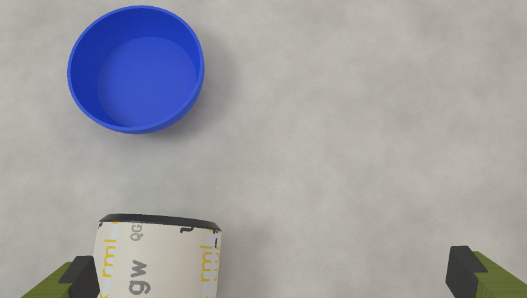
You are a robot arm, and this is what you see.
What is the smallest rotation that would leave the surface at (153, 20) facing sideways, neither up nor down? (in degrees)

13

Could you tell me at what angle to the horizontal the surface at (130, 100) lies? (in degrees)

0

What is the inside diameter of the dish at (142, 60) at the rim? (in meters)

0.091

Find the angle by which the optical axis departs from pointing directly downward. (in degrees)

15

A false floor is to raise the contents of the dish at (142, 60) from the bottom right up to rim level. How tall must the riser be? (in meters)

0.027

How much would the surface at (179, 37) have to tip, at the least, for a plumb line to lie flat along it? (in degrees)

23

